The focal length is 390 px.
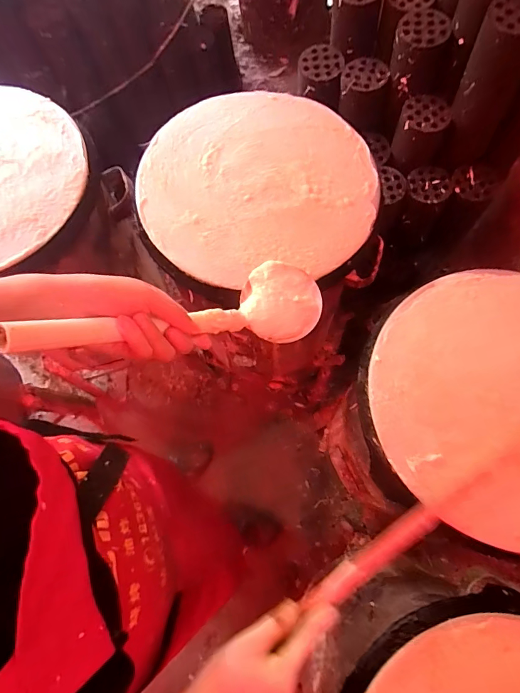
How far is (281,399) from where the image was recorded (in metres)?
1.29

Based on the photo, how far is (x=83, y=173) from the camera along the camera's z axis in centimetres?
65.2

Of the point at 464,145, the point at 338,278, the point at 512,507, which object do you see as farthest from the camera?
the point at 464,145

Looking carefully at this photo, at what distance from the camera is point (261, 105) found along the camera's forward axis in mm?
673

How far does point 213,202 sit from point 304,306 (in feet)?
0.83

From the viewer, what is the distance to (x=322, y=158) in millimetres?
628

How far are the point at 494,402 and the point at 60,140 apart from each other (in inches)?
30.32

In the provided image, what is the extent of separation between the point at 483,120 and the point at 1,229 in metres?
0.88

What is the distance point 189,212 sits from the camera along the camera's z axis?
597 mm

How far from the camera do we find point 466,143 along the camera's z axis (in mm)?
800

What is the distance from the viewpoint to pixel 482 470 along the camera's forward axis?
449 mm

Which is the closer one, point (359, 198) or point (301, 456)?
point (359, 198)

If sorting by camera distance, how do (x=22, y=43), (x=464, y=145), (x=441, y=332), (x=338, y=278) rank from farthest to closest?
(x=22, y=43) > (x=464, y=145) > (x=338, y=278) > (x=441, y=332)

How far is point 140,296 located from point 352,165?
46.1cm

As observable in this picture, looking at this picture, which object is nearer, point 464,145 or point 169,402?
point 464,145

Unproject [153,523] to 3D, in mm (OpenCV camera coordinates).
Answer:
(-119, 203, 437)

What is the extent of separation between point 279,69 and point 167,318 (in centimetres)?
178.1

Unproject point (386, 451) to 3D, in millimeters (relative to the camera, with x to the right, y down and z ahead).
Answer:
(163, 135, 478)

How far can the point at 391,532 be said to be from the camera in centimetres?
43.2

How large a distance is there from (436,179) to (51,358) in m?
1.04

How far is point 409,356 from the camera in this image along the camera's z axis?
520 mm

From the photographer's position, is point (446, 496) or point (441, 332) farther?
point (441, 332)

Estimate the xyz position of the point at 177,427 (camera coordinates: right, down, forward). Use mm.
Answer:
(-273, 277, 1306)
